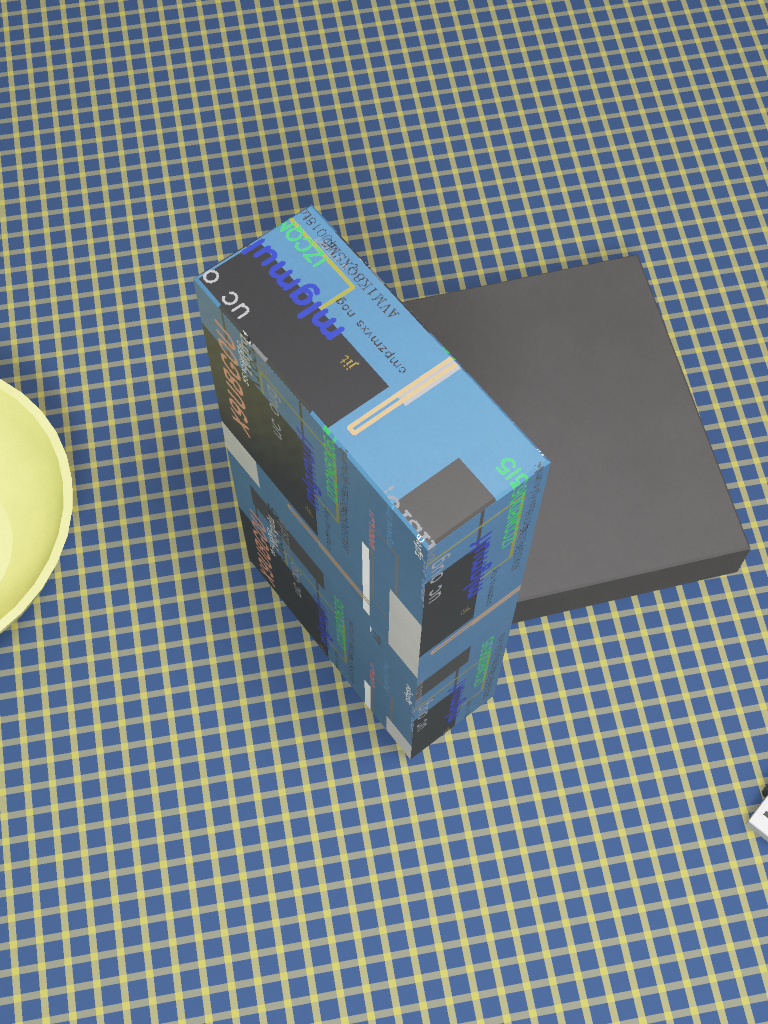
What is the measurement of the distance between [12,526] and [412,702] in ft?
0.557

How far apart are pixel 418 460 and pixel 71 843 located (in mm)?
210

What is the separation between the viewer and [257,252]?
35.3 centimetres

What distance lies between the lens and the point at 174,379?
538 millimetres

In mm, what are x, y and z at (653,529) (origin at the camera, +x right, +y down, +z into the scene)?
(91, 6, 490)

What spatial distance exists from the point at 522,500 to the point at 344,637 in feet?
0.418

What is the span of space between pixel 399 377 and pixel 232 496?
191 mm

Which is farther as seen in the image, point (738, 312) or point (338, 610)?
point (738, 312)

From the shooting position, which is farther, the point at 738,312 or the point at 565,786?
the point at 738,312

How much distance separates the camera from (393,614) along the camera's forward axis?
14.99 inches

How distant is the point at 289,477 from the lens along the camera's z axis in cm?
38.8

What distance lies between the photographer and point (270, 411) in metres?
0.364

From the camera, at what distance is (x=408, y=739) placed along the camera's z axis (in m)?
0.460

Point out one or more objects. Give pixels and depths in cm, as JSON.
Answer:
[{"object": "box", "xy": [597, 432], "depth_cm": 50.5}]

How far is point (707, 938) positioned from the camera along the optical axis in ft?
1.489

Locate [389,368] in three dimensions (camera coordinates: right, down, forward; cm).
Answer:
(0.1, -3.4, 33.9)

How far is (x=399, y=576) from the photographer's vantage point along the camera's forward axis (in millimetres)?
353

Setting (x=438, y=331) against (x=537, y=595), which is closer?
(x=537, y=595)
